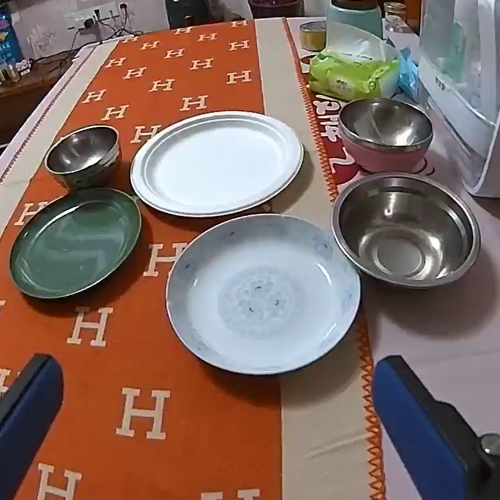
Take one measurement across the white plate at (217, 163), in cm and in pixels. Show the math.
Real size: about 22.5 cm
Opposite edges: (131, 177), (304, 152)
Size in pixels = sqrt((304 - 131)^2 + (177 - 152)^2) = 175 px
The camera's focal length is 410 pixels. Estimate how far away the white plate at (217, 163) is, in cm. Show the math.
Depth = focal length * real size / size in pixels = 410 * 22.5 / 175 = 52.7 cm
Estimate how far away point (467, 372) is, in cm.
29.7
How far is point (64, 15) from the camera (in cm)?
203.8
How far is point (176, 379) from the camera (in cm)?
34.4
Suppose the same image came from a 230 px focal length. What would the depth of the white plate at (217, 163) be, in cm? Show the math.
Depth = focal length * real size / size in pixels = 230 * 22.5 / 175 = 29.6 cm
